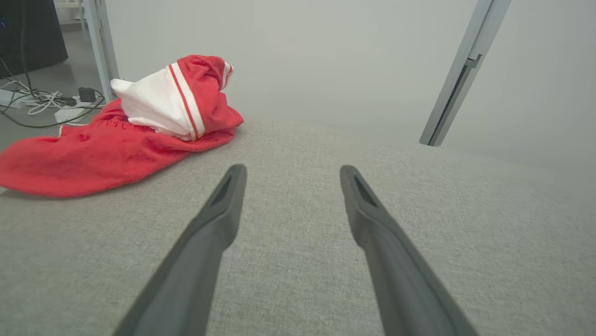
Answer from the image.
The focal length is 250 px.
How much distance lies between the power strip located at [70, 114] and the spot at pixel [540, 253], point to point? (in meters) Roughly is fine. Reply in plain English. It comes to 1.55 meters.
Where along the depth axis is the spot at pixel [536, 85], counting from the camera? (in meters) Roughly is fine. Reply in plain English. Looks like 0.59 meters.
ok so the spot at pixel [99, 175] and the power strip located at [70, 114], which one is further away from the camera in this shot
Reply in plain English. The power strip located at [70, 114] is the farther one.
